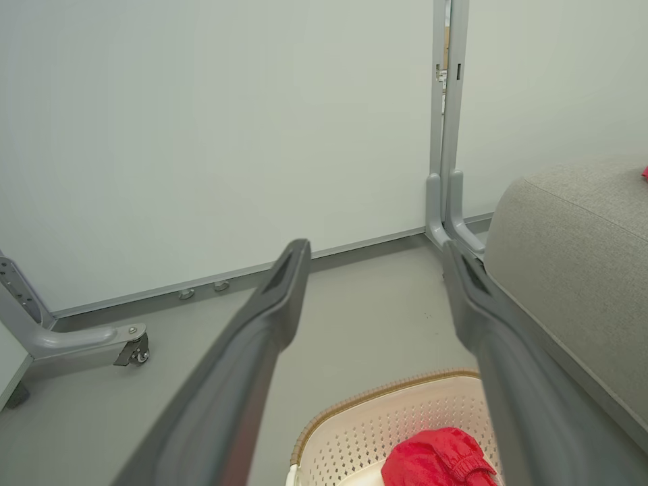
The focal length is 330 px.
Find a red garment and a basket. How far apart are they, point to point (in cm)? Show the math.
Red garment: at (437, 460), depth ≈ 42.9 cm
Basket: at (347, 441), depth ≈ 44.4 cm
Offset in the image plane ≈ 12.0 cm
Depth offset = 44.4 - 42.9 = 1.5 cm
Total distance = √(offset in the image plane² + depth offset²) = √(12.0² + 1.5²) = 12.1 cm
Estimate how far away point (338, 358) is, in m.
0.669
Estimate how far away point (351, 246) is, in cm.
88.7
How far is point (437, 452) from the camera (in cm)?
43.4
